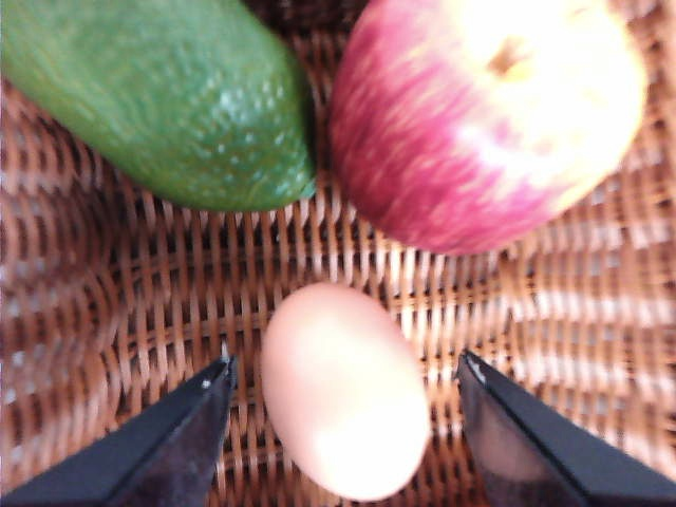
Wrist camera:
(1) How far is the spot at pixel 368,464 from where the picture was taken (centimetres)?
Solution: 12.0 cm
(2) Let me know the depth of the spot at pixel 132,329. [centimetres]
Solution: 14.7 cm
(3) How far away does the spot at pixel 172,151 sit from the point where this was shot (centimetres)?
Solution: 10.4 cm
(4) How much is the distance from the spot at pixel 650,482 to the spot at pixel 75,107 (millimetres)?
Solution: 123 mm
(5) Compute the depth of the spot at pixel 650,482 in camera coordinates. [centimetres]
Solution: 7.1 cm
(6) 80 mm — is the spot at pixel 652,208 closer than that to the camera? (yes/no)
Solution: no
